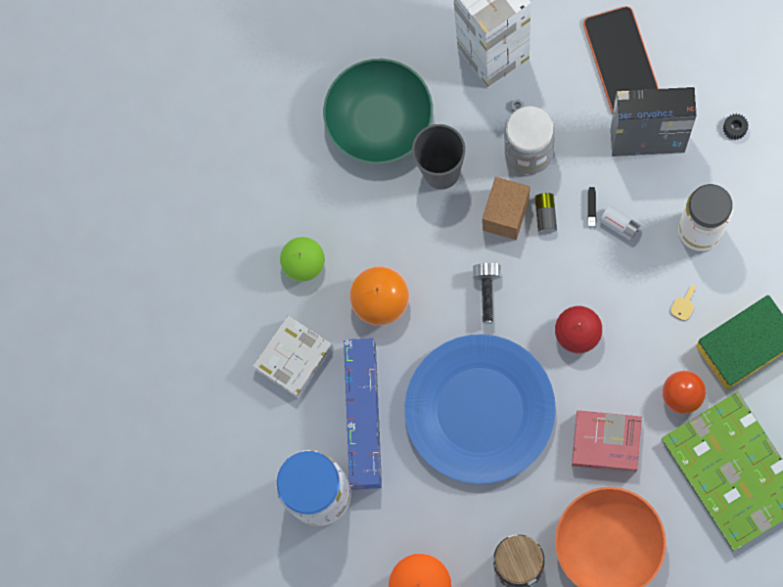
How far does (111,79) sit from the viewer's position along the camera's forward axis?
2.58 m

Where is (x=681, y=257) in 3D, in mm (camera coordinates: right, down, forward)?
(390, -48, 2476)

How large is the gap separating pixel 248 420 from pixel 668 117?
2.240 ft

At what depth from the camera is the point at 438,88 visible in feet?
8.36

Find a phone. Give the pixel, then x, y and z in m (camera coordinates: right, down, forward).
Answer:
(619, 52), at (0.313, -0.331, 2.533)

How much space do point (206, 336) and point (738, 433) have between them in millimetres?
720

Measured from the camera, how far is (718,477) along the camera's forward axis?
94.22 inches

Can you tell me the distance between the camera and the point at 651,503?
2.41 meters

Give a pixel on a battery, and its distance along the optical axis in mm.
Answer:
(545, 212), 2475 mm

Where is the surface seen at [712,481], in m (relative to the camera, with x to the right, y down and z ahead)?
(0.416, 0.244, 2.393)

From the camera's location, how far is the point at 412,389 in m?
2.44

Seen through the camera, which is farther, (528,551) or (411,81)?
(411,81)

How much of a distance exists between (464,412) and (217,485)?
0.34m

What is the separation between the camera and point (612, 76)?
99.48 inches

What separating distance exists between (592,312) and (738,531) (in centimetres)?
33.9

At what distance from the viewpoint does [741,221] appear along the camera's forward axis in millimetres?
2481

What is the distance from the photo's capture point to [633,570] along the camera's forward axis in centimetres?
238.5

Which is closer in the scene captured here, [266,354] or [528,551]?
[528,551]
